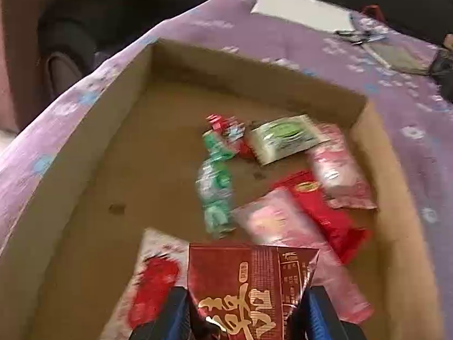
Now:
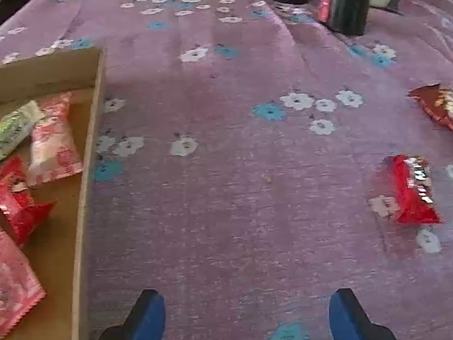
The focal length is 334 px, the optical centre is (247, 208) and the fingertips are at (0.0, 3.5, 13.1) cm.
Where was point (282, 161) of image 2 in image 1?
out of view
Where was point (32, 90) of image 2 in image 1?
[282, 101]
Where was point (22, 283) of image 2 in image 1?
[347, 297]
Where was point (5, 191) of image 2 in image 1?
[316, 200]
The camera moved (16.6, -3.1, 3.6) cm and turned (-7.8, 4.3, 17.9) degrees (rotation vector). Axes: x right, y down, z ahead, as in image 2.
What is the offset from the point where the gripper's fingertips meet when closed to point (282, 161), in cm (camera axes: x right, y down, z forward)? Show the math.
Same point in image 1: out of view, so can't triangulate
Estimated depth ≈ 22.2 cm
Right of the camera = (x − centre x) × depth ÷ focal length = (282 − 247) × 22.2 ÷ 334 = 2.3 cm
Down from the camera = (y − centre y) × depth ÷ focal length = (161 − 208) × 22.2 ÷ 334 = -3.1 cm
From the fingertips = (right, down, depth) − fingertips = (2.3, -3.1, 22.2) − (0.0, 3.5, 13.1) = (2.3, -6.6, 9.1) cm
Between the fingers? no
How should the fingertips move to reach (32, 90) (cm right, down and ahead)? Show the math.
Same point in image 1: (282, 101)
Lens distortion: too large to triangulate
Estimated depth ≈ 23.6 cm
Right of the camera ≈ -18.9 cm
Down from the camera ≈ -10.3 cm
From the fingertips = (right, down, depth) − fingertips = (-18.9, -10.3, 23.6) − (0.0, 3.5, 13.1) = (-18.9, -13.8, 10.5) cm
Between the fingers? no
